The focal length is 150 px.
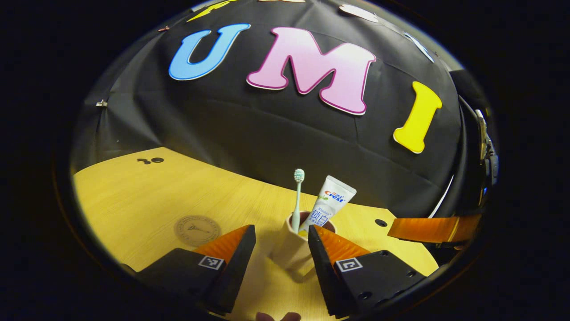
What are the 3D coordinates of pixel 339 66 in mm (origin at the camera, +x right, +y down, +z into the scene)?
(167, -326, 310)

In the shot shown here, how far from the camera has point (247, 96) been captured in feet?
1.23

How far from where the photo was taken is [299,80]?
0.34 meters

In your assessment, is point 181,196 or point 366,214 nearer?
point 181,196

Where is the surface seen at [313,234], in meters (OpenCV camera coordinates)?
(0.028, 0.079, 0.119)

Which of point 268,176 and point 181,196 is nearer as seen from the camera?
point 181,196

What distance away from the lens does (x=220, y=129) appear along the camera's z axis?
0.44 meters

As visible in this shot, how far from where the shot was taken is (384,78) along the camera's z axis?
30.3 centimetres

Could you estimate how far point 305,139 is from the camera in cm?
42.0

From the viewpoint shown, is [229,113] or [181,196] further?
[229,113]

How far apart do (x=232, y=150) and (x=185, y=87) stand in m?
0.34

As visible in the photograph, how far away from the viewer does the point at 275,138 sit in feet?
1.41

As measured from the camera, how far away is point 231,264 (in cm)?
6.6

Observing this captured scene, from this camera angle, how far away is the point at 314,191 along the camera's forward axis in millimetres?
509

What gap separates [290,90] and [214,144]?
0.34m

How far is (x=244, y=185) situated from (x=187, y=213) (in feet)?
0.79

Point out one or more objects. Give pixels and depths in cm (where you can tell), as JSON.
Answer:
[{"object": "toothpaste", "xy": [327, 204]}, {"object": "toothbrush", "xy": [297, 195]}, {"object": "coaster", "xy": [197, 231], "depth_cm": 21.2}, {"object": "desk", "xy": [134, 195]}, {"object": "cup", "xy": [295, 248], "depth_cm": 16.6}]

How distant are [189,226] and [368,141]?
54.4cm
